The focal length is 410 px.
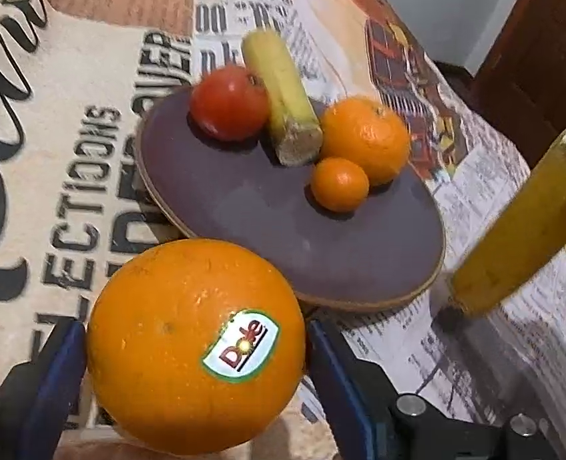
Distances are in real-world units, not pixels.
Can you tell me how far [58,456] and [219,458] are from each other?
2.44 inches

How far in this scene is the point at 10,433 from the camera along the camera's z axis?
0.059 metres

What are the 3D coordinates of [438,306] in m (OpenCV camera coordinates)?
(0.097, 0.046, 0.236)

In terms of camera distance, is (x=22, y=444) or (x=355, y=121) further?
(x=355, y=121)

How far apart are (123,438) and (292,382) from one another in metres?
0.065

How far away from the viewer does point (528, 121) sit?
69.70 inches

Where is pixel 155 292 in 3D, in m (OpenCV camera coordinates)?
(-0.033, 0.017, 0.102)

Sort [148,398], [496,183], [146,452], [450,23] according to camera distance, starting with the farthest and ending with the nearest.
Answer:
[450,23] > [496,183] > [146,452] > [148,398]

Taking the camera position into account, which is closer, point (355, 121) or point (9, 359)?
point (9, 359)

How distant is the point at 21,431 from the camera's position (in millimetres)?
60

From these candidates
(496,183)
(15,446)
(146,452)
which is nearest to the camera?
(15,446)

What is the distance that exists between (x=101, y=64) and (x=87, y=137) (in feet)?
0.286

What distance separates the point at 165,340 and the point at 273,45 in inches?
9.46

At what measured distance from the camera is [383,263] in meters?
0.227

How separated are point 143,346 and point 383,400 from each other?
2.32 inches

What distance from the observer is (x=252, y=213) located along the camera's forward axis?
22.0 cm

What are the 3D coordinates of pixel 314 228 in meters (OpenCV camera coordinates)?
(0.018, -0.001, 0.231)

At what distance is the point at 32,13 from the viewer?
0.243 metres

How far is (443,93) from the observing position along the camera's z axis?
1.455 feet

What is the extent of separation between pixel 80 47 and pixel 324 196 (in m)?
0.217

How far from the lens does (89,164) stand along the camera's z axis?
0.668 ft

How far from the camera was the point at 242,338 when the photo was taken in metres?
0.100

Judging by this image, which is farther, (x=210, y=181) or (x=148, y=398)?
(x=210, y=181)
